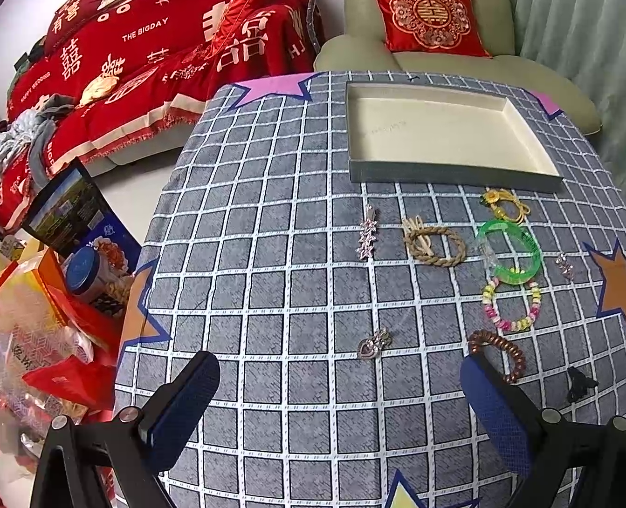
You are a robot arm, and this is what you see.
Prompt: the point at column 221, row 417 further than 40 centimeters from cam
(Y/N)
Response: N

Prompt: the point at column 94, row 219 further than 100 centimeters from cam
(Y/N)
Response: N

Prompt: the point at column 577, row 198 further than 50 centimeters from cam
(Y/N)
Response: N

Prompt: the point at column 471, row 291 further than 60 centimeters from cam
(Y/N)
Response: N

